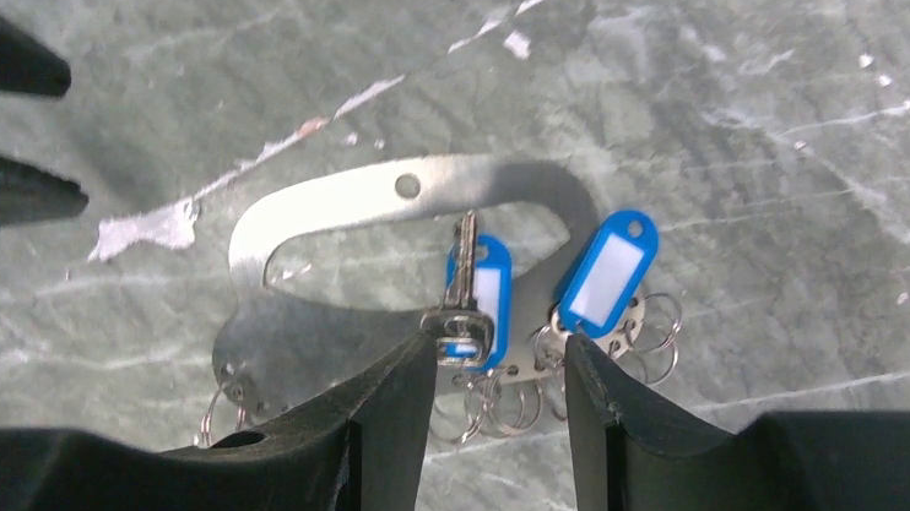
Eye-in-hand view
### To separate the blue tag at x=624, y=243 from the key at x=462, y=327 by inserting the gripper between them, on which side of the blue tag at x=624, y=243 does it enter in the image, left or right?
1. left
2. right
1. left

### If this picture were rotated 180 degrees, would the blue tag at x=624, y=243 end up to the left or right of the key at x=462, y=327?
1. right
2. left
2. left

